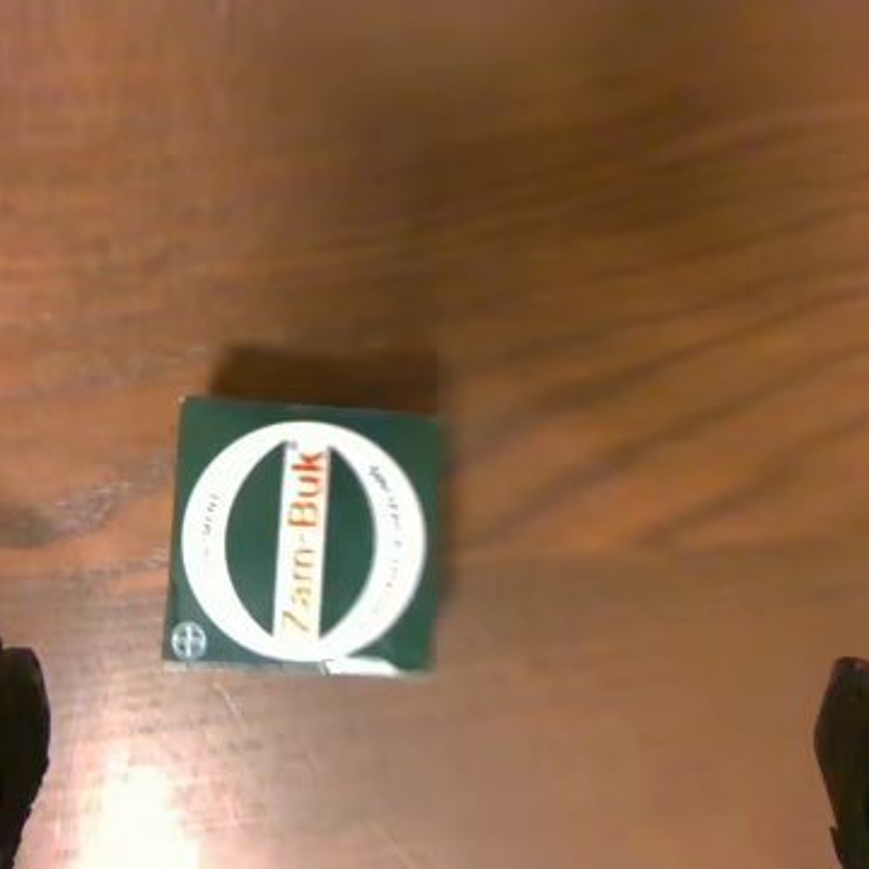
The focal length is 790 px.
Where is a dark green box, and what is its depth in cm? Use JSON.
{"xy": [305, 553], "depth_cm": 18.4}
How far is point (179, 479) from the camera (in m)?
0.183
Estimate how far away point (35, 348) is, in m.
0.205
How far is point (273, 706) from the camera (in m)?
0.208
